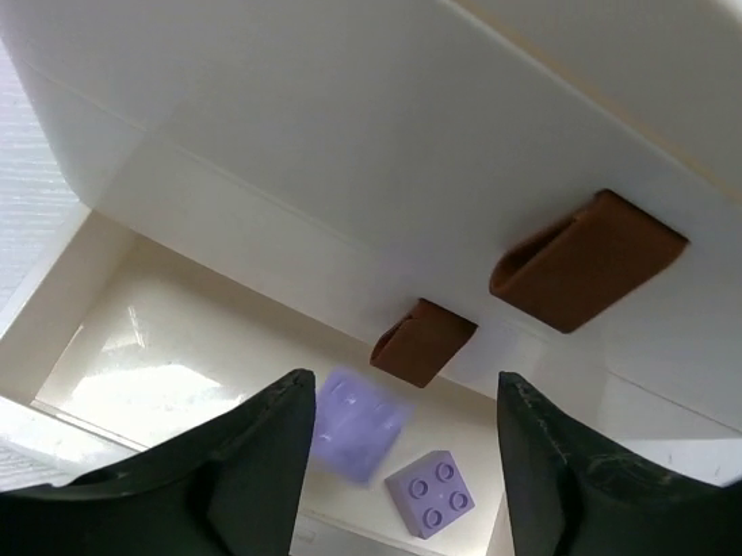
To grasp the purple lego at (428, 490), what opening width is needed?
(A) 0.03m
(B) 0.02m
A
